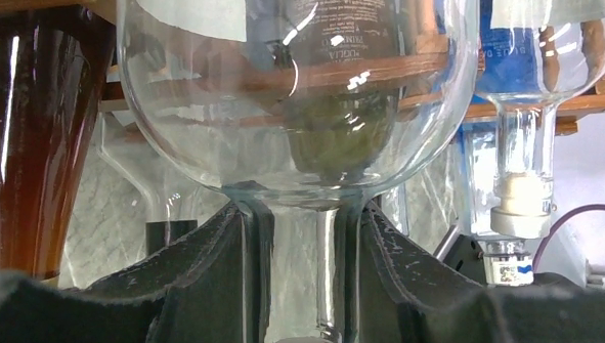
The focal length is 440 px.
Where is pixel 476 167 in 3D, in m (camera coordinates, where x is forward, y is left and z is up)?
(0.312, -0.125, 0.003)

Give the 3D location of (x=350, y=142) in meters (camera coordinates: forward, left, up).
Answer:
(0.105, -0.012, 0.007)

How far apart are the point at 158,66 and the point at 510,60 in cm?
21.5

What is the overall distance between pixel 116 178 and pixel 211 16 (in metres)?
0.251

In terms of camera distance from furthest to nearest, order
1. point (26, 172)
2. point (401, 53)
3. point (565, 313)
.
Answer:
point (26, 172), point (401, 53), point (565, 313)

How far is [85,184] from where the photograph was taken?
31.0cm

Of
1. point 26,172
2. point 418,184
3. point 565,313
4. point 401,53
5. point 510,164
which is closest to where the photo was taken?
point 565,313

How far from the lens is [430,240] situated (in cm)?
49.0

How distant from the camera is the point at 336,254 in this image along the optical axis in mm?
120

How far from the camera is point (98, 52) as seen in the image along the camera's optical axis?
0.185 metres

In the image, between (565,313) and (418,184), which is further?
(418,184)

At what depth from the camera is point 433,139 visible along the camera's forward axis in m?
0.114

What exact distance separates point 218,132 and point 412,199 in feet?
1.317

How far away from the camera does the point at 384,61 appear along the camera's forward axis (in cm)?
10.2

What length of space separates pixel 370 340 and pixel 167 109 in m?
0.071

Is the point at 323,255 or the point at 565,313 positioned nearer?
the point at 565,313

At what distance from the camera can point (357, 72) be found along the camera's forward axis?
0.101m

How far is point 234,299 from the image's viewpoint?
109 millimetres

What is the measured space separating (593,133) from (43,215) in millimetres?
603

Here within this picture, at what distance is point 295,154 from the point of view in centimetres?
10.6

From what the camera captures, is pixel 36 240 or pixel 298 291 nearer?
pixel 298 291

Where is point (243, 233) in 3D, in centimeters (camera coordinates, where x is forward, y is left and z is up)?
(11.6, 1.5, -1.6)

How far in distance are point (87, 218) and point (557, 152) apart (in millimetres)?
580
